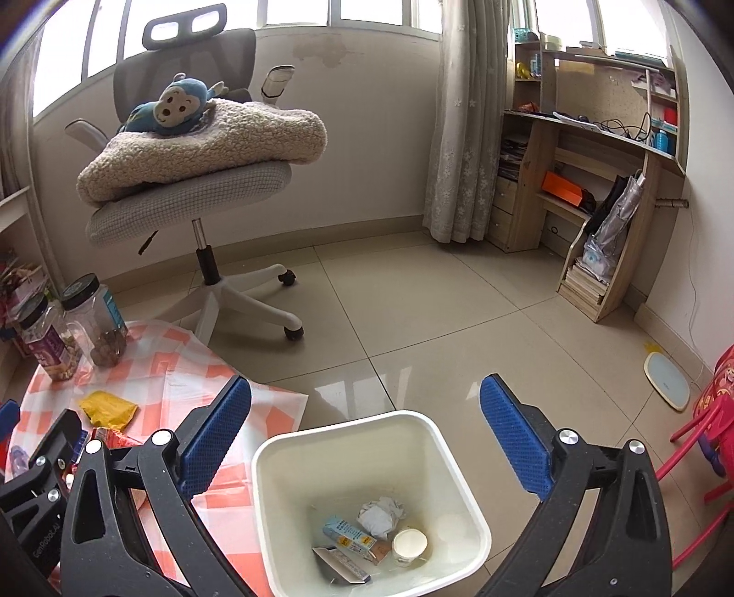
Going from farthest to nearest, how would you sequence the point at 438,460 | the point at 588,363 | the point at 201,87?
the point at 588,363, the point at 201,87, the point at 438,460

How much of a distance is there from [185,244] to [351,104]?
3.255 ft

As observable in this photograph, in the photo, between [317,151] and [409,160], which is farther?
[409,160]

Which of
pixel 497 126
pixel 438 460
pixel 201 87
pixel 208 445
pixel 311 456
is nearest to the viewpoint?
pixel 208 445

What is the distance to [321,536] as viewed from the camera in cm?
36.8

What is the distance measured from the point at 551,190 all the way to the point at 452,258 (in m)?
0.644

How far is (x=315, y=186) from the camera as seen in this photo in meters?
1.206

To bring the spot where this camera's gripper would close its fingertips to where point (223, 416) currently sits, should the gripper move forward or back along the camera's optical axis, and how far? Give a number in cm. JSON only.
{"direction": "back", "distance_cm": 4.6}

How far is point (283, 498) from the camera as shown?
0.306 metres

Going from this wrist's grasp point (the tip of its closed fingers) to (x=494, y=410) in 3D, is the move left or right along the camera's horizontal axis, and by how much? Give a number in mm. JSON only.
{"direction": "right", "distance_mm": 47}

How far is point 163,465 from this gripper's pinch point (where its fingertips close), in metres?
0.096

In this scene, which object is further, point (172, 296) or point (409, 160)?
point (409, 160)

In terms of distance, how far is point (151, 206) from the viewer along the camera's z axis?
37.6 centimetres

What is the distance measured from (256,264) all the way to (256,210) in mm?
248

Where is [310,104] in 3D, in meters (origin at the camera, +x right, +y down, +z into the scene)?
(-0.241, -0.837, 0.981)

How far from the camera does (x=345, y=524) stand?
1.234ft

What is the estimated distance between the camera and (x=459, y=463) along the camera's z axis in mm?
512

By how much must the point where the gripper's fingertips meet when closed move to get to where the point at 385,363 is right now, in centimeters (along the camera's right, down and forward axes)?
(4.7, 13.5, 62.1)

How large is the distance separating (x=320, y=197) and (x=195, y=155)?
2.904 ft

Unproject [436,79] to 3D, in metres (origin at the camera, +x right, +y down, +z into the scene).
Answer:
(0.341, -1.092, 1.058)

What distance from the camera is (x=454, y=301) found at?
3.205 ft

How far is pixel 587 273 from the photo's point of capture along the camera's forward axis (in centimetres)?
87.2

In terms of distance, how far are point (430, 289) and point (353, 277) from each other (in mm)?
300

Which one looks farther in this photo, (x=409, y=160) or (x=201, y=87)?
(x=409, y=160)

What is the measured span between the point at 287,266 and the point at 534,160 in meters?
1.259

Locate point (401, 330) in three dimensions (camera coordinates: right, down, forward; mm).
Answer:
(105, 92, 857)

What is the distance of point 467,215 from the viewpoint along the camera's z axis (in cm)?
120.7
